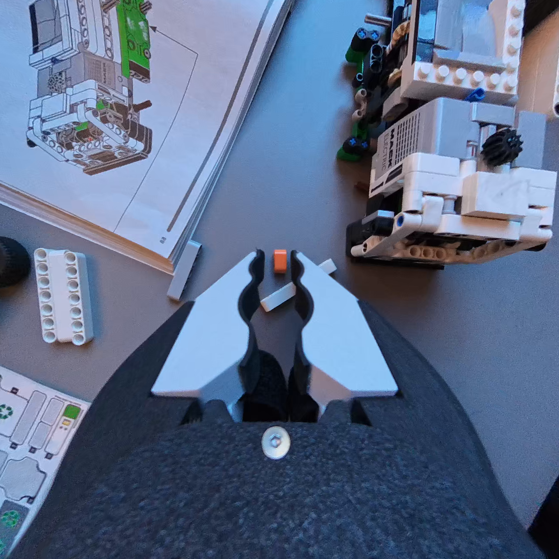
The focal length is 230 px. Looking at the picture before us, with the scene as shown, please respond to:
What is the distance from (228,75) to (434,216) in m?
0.141

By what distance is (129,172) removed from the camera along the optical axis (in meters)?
0.142

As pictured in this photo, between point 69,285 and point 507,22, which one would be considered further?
point 69,285

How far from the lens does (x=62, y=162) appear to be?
138 mm

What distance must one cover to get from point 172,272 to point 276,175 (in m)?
0.093

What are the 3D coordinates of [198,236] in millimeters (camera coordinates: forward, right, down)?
(153, -52, -28)

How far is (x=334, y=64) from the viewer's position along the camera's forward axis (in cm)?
15.7

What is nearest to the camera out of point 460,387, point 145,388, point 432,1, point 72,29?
point 145,388

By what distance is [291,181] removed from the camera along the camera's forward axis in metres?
0.157

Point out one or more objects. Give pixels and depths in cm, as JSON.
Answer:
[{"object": "open instruction book", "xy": [121, 121], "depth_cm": 14.1}, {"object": "sticker sheet", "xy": [30, 438], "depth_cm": 14.5}, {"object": "grey beam", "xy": [184, 273], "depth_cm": 14.5}, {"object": "white panel", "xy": [62, 295], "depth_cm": 13.8}, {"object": "tyre", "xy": [12, 261], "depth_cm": 13.1}]

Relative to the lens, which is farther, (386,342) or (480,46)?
(480,46)

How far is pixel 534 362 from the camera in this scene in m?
0.179

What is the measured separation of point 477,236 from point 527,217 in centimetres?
2.3

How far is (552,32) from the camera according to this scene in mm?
107

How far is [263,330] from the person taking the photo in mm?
158

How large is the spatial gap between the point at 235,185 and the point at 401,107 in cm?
10.0

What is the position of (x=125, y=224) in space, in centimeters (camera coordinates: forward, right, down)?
(14.0, -9.2, -3.3)

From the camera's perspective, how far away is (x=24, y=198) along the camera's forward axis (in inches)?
5.48
